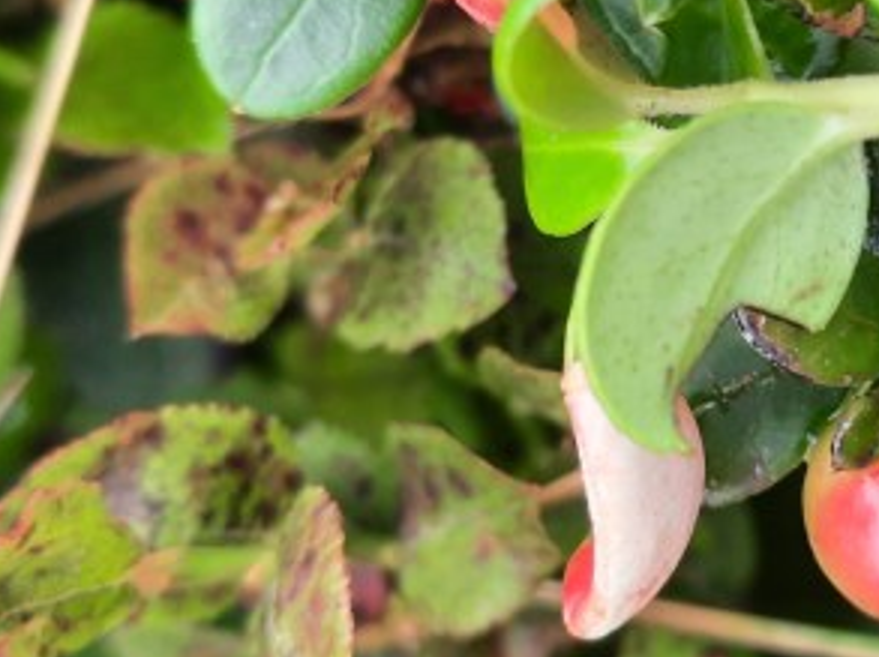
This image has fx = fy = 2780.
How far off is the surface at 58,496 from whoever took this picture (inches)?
4.5 inches

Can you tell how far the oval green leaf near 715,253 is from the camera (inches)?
3.4 inches

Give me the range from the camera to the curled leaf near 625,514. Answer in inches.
3.6 inches

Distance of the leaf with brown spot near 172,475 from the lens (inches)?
4.6 inches

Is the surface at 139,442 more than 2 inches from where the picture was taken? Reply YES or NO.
YES

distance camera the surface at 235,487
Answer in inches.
4.7 inches

